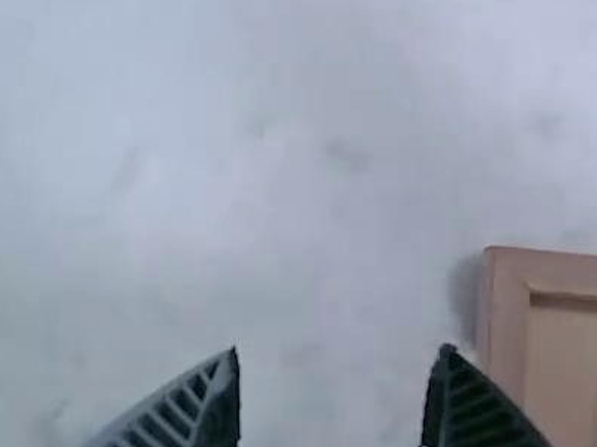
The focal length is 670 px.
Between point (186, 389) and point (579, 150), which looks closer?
point (186, 389)

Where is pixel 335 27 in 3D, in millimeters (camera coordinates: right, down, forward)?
(9, -48, 170)

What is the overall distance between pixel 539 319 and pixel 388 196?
4.6 centimetres

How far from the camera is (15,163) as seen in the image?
0.516 feet

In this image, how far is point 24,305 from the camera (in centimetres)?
15.2

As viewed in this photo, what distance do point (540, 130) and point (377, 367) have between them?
2.79 inches

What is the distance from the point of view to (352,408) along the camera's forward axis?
155 mm

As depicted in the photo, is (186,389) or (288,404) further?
(288,404)

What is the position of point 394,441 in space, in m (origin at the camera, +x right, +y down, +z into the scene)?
(0.022, 0.050, 0.154)

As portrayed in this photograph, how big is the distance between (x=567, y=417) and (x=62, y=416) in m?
0.116

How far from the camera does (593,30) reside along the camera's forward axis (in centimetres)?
17.6

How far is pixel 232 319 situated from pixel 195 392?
1.70 inches

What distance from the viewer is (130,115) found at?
162 millimetres

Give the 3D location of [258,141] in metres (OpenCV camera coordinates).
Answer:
(-0.010, -0.020, 0.163)

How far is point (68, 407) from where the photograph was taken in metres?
0.149

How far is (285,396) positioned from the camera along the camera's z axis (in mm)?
154

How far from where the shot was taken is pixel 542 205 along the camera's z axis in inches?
6.58

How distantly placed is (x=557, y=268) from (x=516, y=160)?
0.028 m

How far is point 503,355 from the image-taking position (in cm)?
15.6

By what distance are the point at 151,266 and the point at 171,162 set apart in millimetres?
25
